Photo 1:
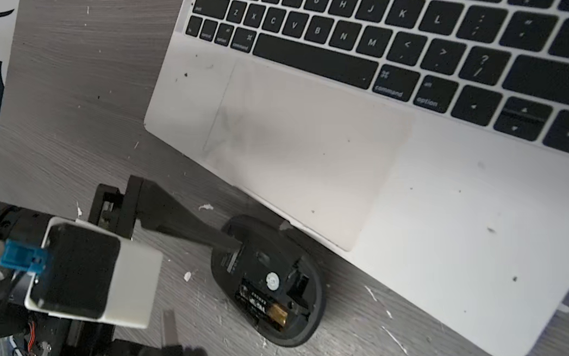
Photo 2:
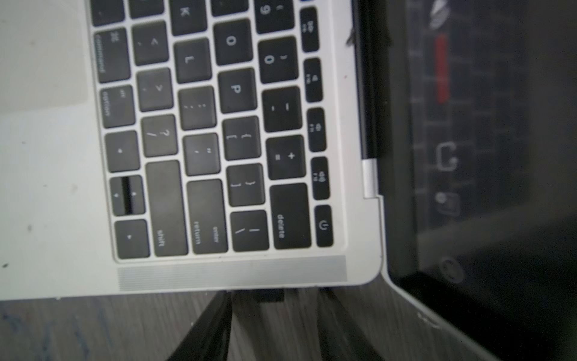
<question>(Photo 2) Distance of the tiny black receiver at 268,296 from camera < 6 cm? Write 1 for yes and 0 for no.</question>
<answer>0</answer>
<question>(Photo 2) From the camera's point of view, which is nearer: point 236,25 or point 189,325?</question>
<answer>point 236,25</answer>
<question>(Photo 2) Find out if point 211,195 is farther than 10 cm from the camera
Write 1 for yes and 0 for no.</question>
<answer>0</answer>
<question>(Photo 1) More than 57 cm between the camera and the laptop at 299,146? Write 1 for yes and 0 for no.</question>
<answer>0</answer>
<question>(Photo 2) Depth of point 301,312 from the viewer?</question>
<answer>approx. 9.6 cm</answer>
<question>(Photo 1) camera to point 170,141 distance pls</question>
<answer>approx. 32.5 cm</answer>
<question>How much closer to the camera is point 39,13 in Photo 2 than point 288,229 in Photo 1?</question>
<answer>18.9 cm</answer>
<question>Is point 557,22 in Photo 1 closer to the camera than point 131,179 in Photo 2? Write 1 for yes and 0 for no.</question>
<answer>0</answer>
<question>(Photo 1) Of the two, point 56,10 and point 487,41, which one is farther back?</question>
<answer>point 56,10</answer>
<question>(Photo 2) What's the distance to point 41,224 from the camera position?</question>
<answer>approx. 9.3 cm</answer>
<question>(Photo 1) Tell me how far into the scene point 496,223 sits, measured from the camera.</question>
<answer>approx. 22.0 cm</answer>
